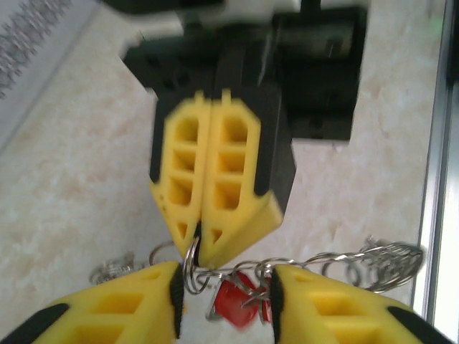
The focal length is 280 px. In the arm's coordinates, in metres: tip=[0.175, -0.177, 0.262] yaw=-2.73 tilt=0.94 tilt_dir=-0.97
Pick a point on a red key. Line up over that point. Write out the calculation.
Red key: at (230, 304)
Going straight down, the gripper lands at: (241, 284)
Offset right in the image ~ -0.005 m
Offset up in the image ~ -0.007 m
Image right, in the arm's axes = (cos(yaw), sin(yaw)) = (cos(-2.73), sin(-2.73)) = (-0.916, -0.400)
Image up, in the arm's axes = (-sin(yaw), cos(yaw)) = (0.400, -0.916)
Move = offset right * image right + offset up * image up = -0.005 * (-0.916, -0.400) + (-0.007) * (0.400, -0.916) = (0.002, 0.008) m
New position = tip + move = (0.175, -0.177) + (0.002, 0.008) = (0.177, -0.169) m
Length of the move = sqrt(0.002**2 + 0.008**2) = 0.008 m
Lined up before the move (within 0.02 m)? 0.008 < 0.02, so yes
